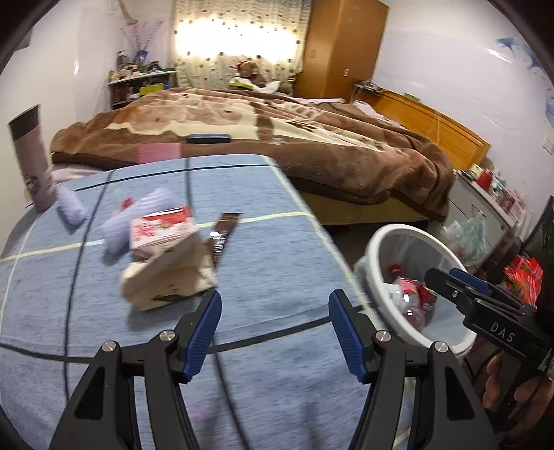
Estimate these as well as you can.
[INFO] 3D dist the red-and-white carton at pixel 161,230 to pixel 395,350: 0.213 m.
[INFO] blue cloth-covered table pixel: 270,263
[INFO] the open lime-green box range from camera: No open lime-green box in this image.
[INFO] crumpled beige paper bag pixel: 170,277
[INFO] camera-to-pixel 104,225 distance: 0.181 m.
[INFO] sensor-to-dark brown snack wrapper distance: 0.245 m.
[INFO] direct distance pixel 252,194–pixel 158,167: 0.195 m.
